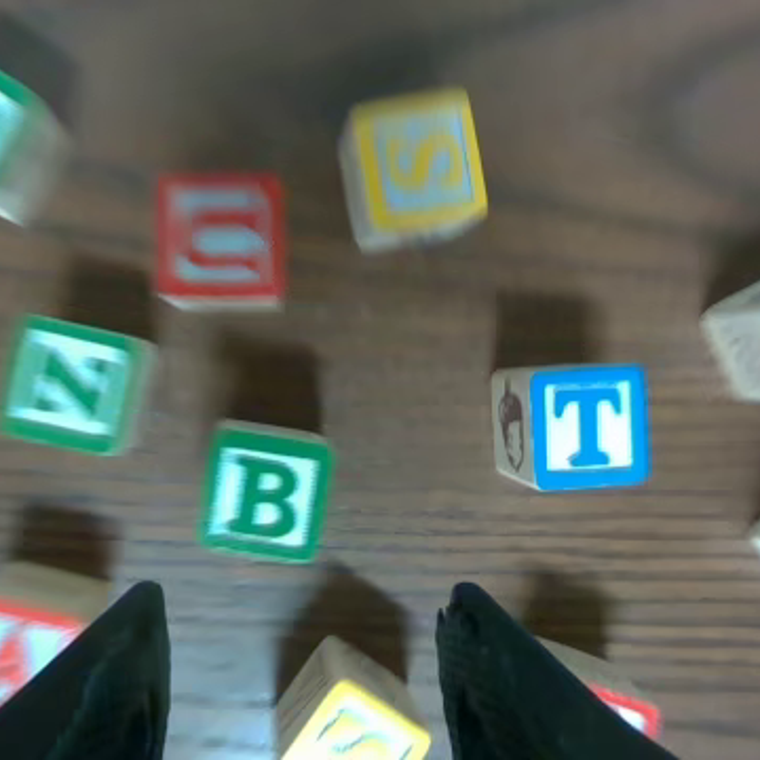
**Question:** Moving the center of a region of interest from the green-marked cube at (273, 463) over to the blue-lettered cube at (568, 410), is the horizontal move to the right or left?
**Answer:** right

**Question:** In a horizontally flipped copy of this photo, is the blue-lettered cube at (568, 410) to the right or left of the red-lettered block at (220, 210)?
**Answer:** left

